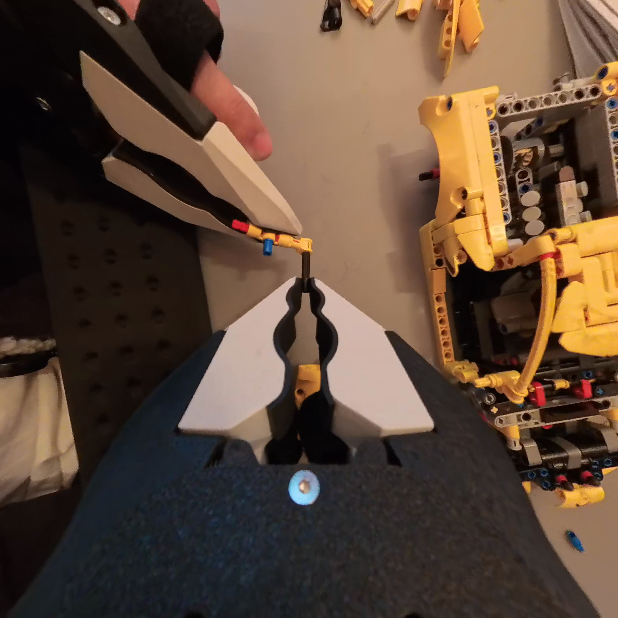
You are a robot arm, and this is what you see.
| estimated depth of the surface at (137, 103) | 9.3 cm. |
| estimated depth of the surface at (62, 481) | 21.2 cm. |
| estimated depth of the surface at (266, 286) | 18.6 cm. |
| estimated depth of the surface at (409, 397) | 7.2 cm. |
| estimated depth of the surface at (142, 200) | 16.5 cm. |
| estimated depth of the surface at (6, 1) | 7.6 cm. |
